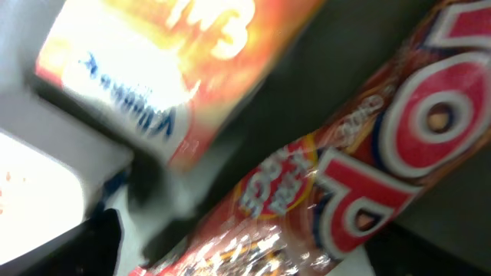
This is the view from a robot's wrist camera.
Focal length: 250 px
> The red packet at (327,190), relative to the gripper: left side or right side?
Right
